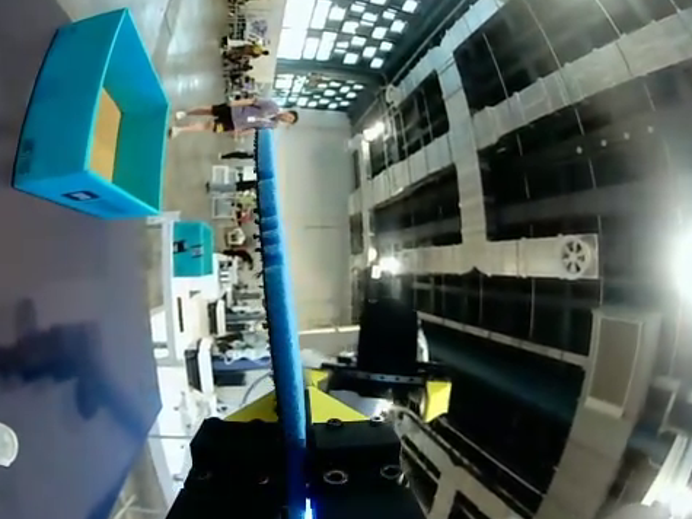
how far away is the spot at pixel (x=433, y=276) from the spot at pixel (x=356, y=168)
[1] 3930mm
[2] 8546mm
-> [1]
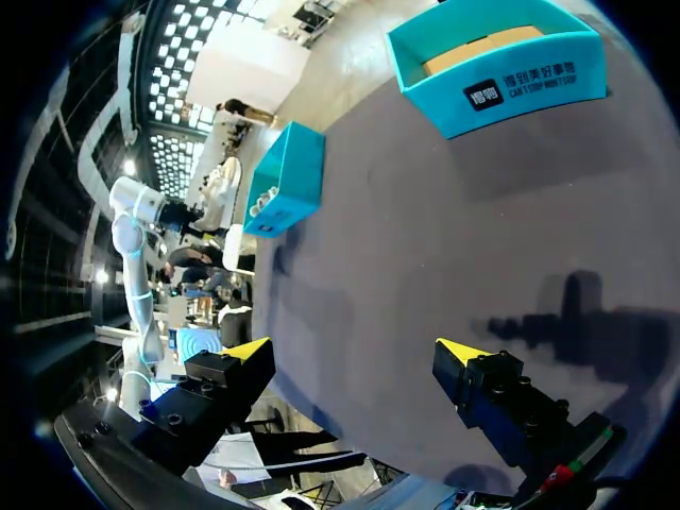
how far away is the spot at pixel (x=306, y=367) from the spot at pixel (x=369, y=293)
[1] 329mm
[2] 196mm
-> [1]
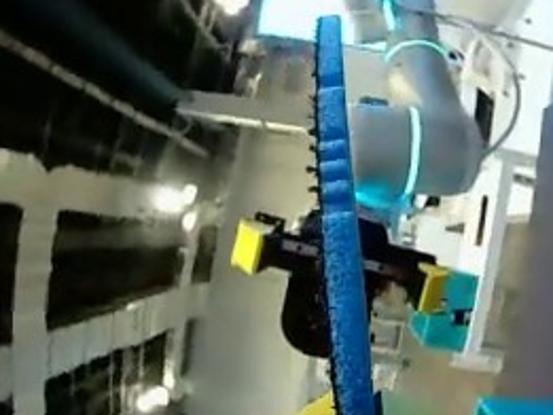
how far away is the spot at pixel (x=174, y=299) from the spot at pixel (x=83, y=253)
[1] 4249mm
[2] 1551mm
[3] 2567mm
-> [3]
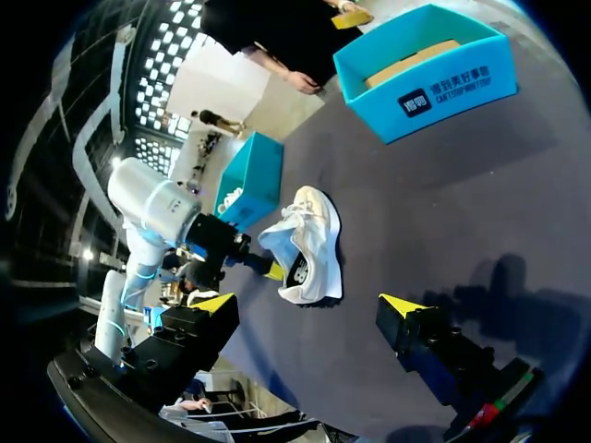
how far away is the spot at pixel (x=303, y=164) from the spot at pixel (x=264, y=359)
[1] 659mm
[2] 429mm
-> [1]
